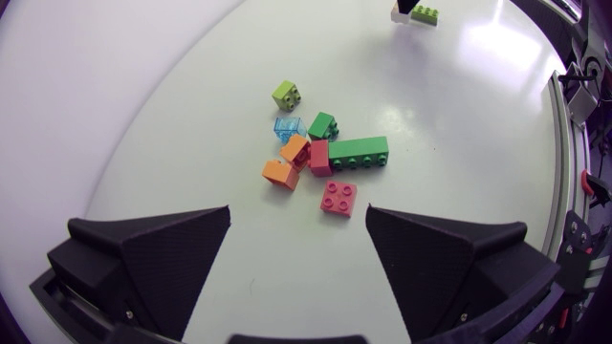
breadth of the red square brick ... 3.2 centimetres.
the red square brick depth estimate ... 21.4 centimetres.
